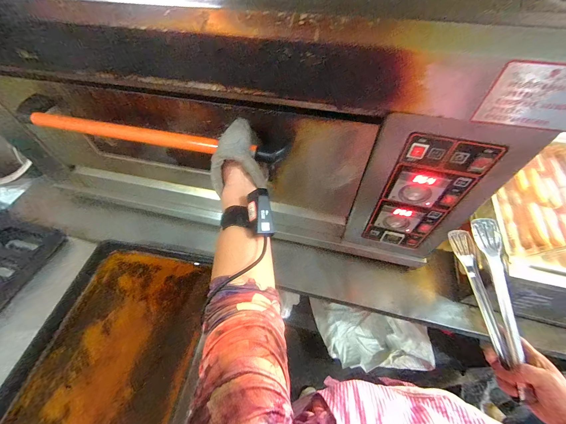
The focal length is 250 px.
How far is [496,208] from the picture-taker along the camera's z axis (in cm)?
65.7

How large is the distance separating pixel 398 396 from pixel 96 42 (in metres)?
0.696

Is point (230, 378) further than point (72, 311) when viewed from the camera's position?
No

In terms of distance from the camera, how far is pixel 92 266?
0.765m

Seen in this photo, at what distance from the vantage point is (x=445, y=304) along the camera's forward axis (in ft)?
2.440

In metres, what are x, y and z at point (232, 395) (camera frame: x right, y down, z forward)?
(-0.044, 0.160, 0.216)

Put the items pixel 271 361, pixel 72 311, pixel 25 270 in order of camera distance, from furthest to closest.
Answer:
pixel 25 270
pixel 72 311
pixel 271 361

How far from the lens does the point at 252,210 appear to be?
371mm

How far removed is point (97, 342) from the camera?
0.646m

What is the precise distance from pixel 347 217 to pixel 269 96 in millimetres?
412

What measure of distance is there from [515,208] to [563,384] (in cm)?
48.9

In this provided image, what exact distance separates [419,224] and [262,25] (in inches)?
20.70

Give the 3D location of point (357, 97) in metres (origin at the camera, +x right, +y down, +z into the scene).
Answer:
(0.121, -0.185, 0.403)

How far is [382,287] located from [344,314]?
441 millimetres

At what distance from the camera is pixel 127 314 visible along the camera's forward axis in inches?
27.02

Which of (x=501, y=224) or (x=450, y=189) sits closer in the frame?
(x=450, y=189)

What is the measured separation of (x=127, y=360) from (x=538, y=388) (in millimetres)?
819

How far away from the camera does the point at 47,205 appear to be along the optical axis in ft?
3.281

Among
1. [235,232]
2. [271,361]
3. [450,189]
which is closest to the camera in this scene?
[271,361]

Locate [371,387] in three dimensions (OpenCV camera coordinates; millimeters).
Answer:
(110, 220, 312)

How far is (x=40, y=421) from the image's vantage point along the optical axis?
552 millimetres

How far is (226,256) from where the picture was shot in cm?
36.1

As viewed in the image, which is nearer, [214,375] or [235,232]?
[214,375]
